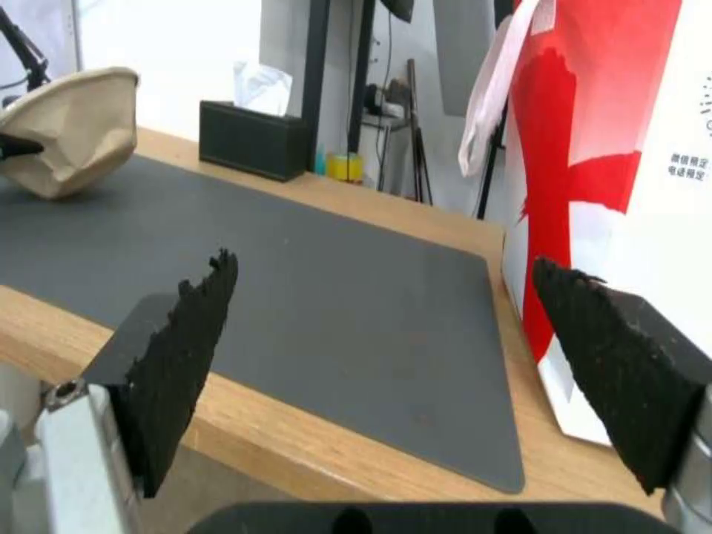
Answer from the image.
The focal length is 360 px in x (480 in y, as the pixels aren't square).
The direct distance between the surface at (70,231) and the surface at (210,437) works out to 31 cm.
The surface at (432,444) appears at a camera distance of 26 cm.
The surface at (70,231) appears at a camera distance of 41 cm.
Between the surface at (179,327) and the surface at (210,437), the lens is nearest to the surface at (179,327).
